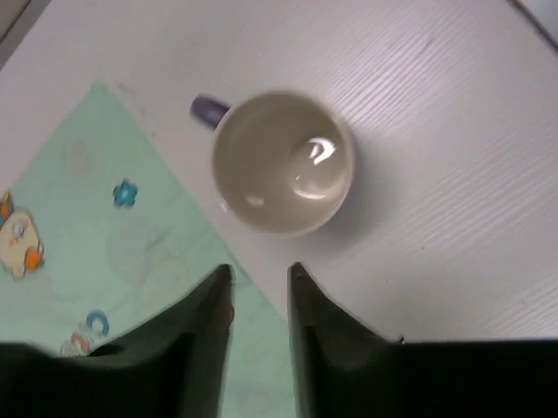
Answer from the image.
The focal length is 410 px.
**Is point x=417, y=23 nearer the camera than point x=194, y=48 is?**
Yep

**Tell me how far into the scene point x=29, y=156 sits, measured from the camera.**
Approx. 41.2 cm

**Say the depth of point x=329, y=61.**
Approx. 31.2 cm

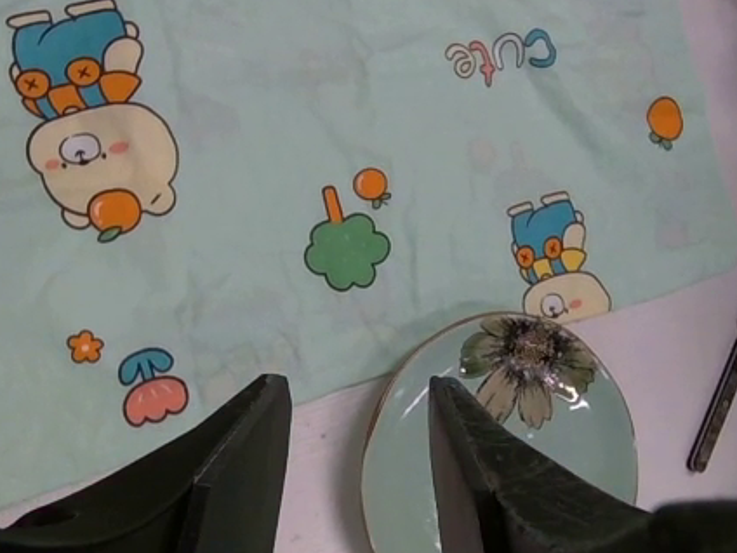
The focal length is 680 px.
**Tell me how far into the scene point x=150, y=63 sits, measured from the camera.**
Approx. 36.5 cm

**Say the depth of point x=536, y=378.**
Approx. 43.2 cm

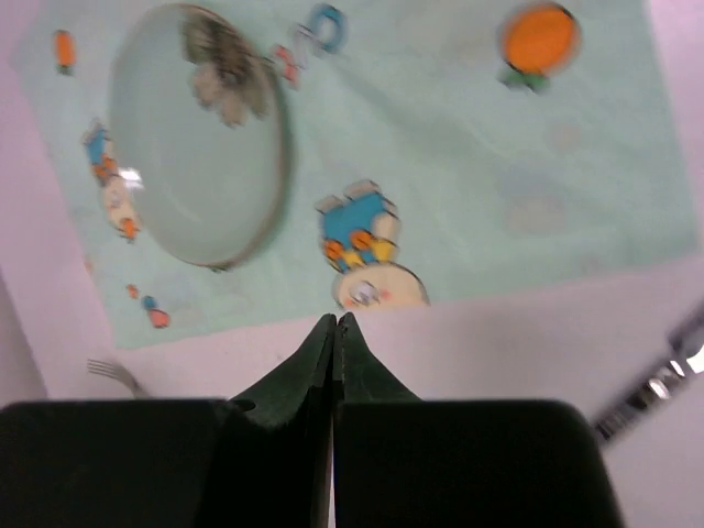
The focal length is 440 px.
**Tell me how far into the scene point x=9, y=356 sits, measured from the camera.**
Approx. 67.6 cm

**Say the depth of point x=253, y=347.**
Approx. 39.1 cm

